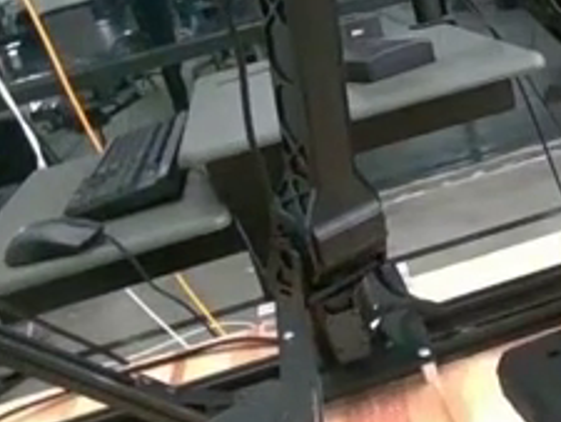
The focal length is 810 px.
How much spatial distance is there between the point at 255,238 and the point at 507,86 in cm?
36.1

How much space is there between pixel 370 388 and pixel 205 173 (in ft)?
1.421

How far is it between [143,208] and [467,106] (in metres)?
0.436

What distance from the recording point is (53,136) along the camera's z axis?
3.710 m

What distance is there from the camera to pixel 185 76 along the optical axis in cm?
369.3

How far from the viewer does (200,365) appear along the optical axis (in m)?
0.770

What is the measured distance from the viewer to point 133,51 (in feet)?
12.017

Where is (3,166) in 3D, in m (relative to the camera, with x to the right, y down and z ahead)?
(-1.119, -0.179, 3.741)

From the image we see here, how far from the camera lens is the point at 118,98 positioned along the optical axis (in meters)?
3.710

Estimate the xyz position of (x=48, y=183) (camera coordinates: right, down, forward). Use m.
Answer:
(-0.346, -0.040, 1.370)

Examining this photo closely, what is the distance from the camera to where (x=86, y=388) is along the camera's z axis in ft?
2.115

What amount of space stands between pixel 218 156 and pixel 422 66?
0.325 m

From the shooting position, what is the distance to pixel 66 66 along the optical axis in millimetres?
3671

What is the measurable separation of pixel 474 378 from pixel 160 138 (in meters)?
0.856

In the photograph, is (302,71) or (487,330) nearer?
(302,71)

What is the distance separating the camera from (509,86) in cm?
98.5

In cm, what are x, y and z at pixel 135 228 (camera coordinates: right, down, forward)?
(-16.7, 2.3, 104.4)

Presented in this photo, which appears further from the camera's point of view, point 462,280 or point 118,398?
point 462,280

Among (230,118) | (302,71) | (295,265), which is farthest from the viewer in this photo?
(230,118)

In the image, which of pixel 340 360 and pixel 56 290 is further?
pixel 56 290

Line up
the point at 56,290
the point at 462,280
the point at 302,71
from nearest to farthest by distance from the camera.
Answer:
1. the point at 302,71
2. the point at 462,280
3. the point at 56,290

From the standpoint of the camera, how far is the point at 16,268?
101.4 centimetres

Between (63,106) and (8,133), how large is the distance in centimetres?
24.8
